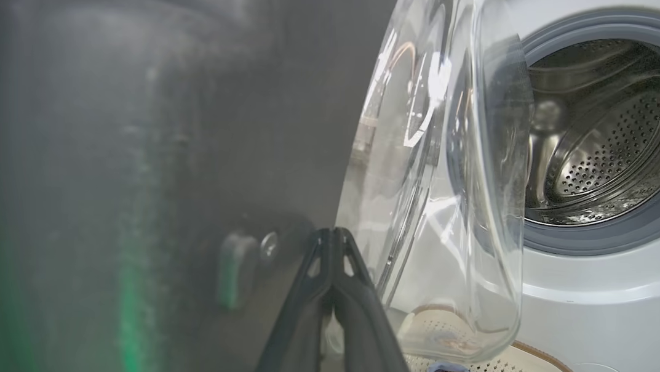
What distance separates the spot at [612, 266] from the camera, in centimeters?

40.9 cm

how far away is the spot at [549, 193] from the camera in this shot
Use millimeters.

677 mm

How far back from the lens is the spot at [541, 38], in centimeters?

34.6 cm

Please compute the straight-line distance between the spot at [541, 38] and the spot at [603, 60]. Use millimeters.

333 mm

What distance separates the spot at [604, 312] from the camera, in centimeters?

42.1 cm

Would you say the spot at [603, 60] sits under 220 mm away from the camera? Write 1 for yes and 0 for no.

0

